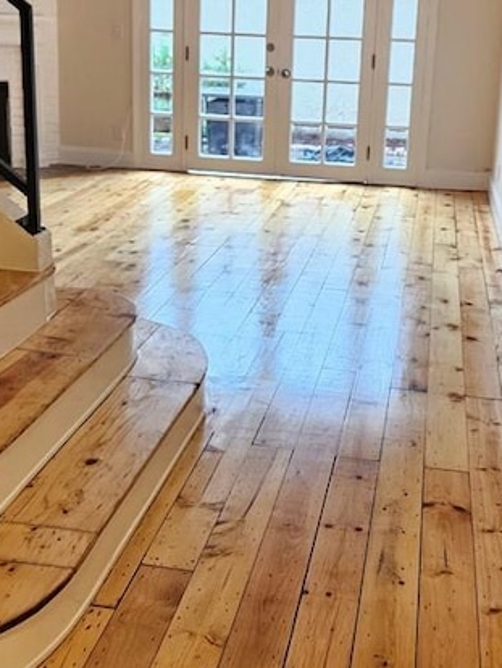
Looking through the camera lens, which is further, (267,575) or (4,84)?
(4,84)

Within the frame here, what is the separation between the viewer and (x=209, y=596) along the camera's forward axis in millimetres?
2090

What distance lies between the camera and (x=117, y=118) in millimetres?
7058

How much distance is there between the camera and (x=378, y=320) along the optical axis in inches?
153

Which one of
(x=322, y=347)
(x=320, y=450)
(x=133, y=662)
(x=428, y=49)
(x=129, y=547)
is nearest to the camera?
(x=133, y=662)

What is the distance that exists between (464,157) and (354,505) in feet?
15.6

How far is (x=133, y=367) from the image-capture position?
293 centimetres

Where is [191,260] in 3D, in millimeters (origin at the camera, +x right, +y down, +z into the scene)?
(-326, -408, 4636)

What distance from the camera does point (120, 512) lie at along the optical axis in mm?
2193

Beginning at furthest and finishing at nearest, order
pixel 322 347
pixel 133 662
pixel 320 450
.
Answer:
pixel 322 347 → pixel 320 450 → pixel 133 662

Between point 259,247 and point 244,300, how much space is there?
0.95m

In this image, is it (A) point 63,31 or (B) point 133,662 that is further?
(A) point 63,31

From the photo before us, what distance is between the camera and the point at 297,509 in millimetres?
2448

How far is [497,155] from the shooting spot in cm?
605

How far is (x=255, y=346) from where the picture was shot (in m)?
3.54

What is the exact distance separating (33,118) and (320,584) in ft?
5.76

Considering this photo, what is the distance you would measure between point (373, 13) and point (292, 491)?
4.88 meters

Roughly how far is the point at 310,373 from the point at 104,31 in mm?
4641

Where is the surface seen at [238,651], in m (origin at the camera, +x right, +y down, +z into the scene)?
(-0.03, 0.68, 1.93)

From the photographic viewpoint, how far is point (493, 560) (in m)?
2.26

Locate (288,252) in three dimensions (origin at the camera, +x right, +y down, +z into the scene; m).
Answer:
(0.21, -0.48, 4.87)

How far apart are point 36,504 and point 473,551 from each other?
44.4 inches

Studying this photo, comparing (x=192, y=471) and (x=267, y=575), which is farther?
(x=192, y=471)
